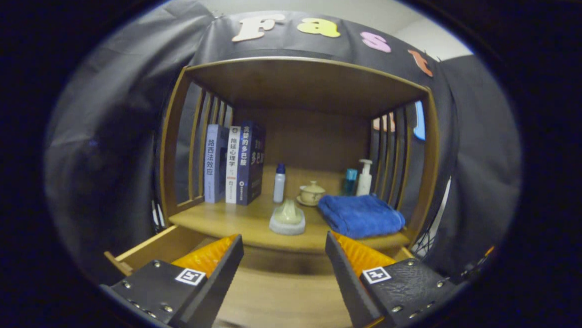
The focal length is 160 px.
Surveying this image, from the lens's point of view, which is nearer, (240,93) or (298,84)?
(298,84)

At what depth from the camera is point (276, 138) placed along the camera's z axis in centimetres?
59.9

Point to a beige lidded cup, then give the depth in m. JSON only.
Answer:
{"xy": [311, 193], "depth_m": 0.477}

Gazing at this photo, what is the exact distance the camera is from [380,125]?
1.608ft

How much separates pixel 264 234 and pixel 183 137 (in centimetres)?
57.2

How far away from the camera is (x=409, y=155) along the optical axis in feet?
1.115

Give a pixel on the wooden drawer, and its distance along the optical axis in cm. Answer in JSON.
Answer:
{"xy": [163, 247], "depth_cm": 21.2}

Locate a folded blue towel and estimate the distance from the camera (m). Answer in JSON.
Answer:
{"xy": [360, 215], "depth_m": 0.294}

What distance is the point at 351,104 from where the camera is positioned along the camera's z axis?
462mm

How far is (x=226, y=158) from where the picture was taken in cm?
47.3

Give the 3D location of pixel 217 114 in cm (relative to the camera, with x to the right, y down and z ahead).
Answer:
(-22.7, -18.1, 45.2)

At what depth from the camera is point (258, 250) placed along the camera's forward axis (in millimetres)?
383

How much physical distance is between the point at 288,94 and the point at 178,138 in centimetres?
50.0

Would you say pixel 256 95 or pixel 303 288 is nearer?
pixel 303 288

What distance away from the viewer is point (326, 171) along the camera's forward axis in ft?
1.968

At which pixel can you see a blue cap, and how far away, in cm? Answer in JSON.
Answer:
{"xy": [281, 168], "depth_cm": 50.8}

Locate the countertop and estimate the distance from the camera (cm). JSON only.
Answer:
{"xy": [233, 222], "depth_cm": 32.0}

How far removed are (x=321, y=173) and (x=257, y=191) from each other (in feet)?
0.807

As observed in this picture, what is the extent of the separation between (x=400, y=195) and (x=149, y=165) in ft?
2.913

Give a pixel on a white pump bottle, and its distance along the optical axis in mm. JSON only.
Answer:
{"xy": [364, 177], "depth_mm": 504}

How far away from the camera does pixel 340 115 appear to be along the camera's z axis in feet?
1.937

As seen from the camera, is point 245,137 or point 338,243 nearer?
point 338,243

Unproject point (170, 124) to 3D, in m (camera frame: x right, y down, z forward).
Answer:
(-0.245, -0.098, 0.260)
